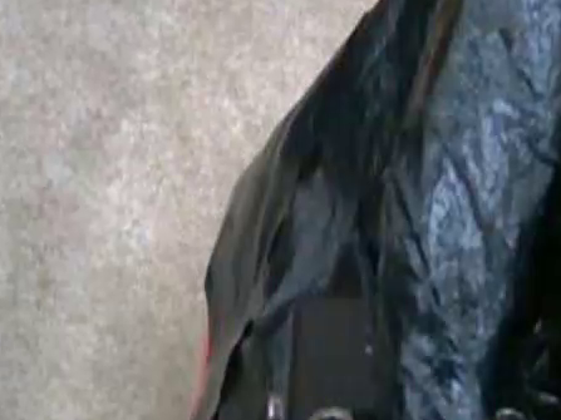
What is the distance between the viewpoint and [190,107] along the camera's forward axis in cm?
55.8

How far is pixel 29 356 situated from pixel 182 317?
0.104 m

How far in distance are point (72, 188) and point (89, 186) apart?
0.013m

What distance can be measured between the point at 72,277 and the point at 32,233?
0.037m

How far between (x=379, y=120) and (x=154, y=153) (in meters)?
0.408

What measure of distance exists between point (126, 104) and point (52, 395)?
0.683ft

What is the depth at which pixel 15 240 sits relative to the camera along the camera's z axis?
0.436 meters

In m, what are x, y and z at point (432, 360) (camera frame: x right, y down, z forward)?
(0.024, 0.018, 0.093)

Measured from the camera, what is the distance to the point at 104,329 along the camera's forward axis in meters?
0.426

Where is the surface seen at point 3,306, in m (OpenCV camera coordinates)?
(-0.179, 0.048, 0.410)

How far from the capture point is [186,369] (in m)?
0.434

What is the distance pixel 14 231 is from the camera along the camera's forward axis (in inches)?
17.28

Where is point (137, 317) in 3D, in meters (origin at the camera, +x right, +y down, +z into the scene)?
(-0.100, 0.058, 0.440)

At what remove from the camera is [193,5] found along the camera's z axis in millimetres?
625

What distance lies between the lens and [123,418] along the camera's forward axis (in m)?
0.401

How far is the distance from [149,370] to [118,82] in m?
0.207

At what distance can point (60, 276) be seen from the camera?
1.428 feet

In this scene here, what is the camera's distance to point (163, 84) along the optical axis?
560 mm
